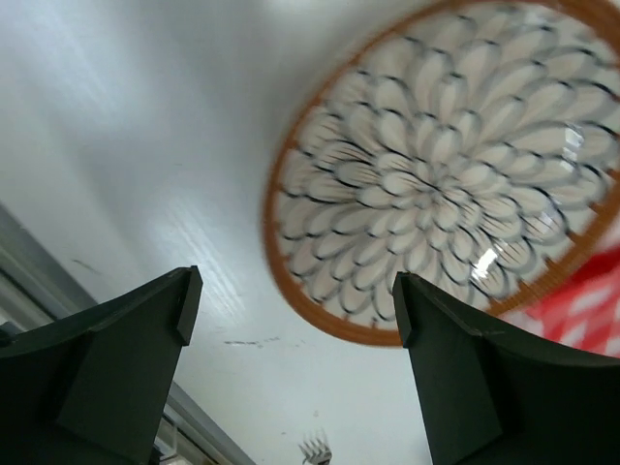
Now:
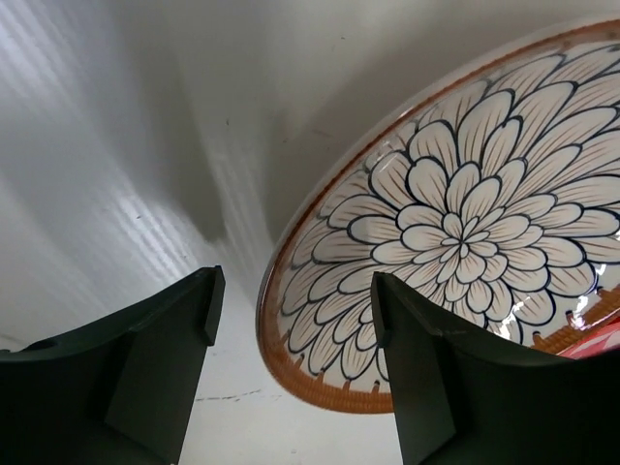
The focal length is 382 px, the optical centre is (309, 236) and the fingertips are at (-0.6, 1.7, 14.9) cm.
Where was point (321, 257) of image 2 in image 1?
[314, 194]
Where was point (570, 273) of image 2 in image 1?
[542, 221]
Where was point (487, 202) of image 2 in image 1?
[452, 152]
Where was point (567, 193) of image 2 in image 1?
[521, 143]
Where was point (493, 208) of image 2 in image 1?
[458, 157]
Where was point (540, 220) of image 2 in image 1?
[503, 169]
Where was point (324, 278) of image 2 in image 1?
[319, 216]
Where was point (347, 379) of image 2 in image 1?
[347, 312]
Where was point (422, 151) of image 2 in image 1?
[380, 102]
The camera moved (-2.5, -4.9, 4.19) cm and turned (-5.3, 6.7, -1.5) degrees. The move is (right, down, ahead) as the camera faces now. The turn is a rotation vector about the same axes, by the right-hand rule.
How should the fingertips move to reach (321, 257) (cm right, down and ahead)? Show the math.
Match in image 1: (314, 194)
Lens distortion: small
Without the rotation = (314, 194) rotated by (5.3, -6.7, 1.5) degrees = (270, 157)
Disparity in y = 157 - 257 = -100 px
Pixels from centre = 157 - 236 = -79 px
Depth = (focal length · move down - pixels from centre · move ahead) / disparity = (382 · (-4.9) - (-79) · 4.19) / (-100) = (-1871.8 - (-331.01)) / (-100) = -1540.79 / (-100) = 15.4 cm
Right of the camera = (x - centre x) · depth / focal length = (321 - 309) · 15.4 / 382 = 0.5 cm
Down from the camera = (y - centre y) · depth / focal length = (257 - 236) · 15.4 / 382 = 0.8 cm
Offset = (right, down, depth) - fingertips = (0.5, 0.8, 15.4) - (-0.6, 1.7, 14.9) = (1.1, -0.9, 0.5) cm
Is that point where the fingertips would close? maybe
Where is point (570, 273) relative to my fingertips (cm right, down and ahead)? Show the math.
Match in image 1: (542, 221)
Lens distortion: small
Without the rotation = (542, 221) rotated by (5.3, -6.7, 1.5) degrees = (487, 193)
Disparity in x = 487 - 570 = -83 px
Pixels from centre = 487 - 309 = 178 px
Depth = (focal length · move right - pixels from centre · move ahead) / disparity = (382 · (-2.5) - 178 · 4.19) / (-83) = (-955 - 745.82) / (-83) = -1700.82 / (-83) = 20.5 cm
Right of the camera ≈ 14.2 cm
Down from the camera ≈ 2.0 cm
Offset = (right, down, depth) - fingertips = (14.2, 2.0, 20.5) - (-0.6, 1.7, 14.9) = (14.8, 0.3, 5.6) cm
Is that point where the fingertips would close? no
